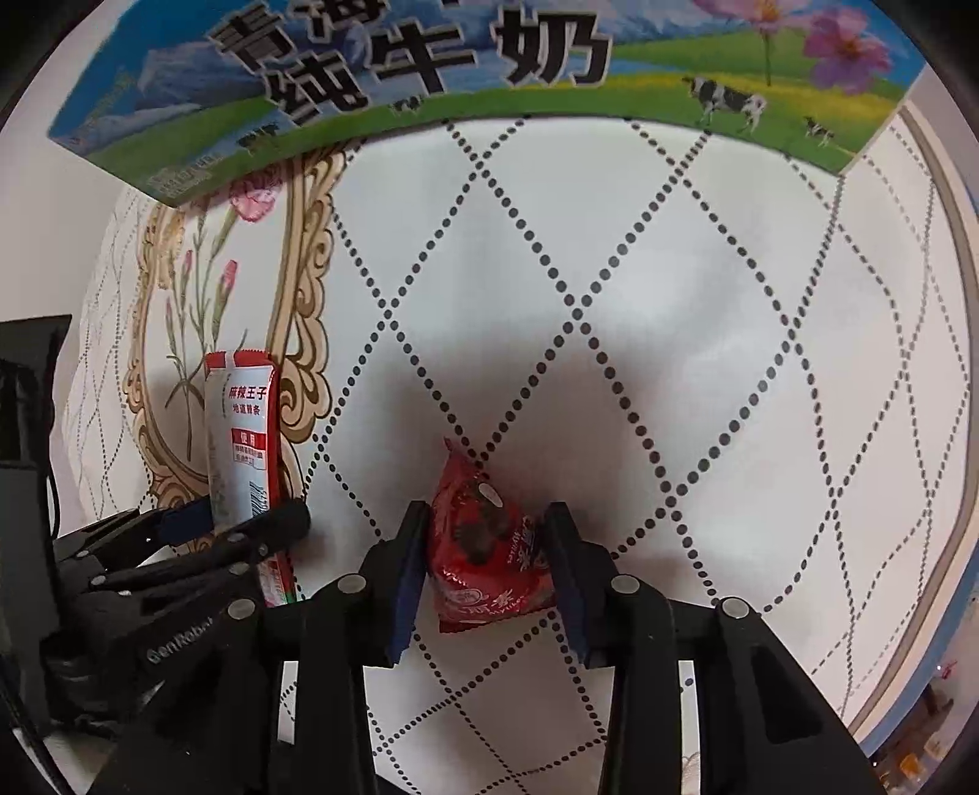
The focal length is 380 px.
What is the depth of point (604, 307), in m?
0.09
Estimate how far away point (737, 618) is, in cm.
5.4
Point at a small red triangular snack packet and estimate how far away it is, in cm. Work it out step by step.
Pixel: (489, 550)
Endpoints: (428, 542), (530, 517)
Apparent size = √((530 − 428)² + (542 − 517)²) = 105 px
Real size ≈ 2.9 cm
Depth = focal length × real size ÷ apparent size = 380 × 2.9 ÷ 105 = 10.5 cm
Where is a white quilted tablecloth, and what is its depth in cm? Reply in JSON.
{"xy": [673, 305], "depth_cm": 8.7}
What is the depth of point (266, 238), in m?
0.13
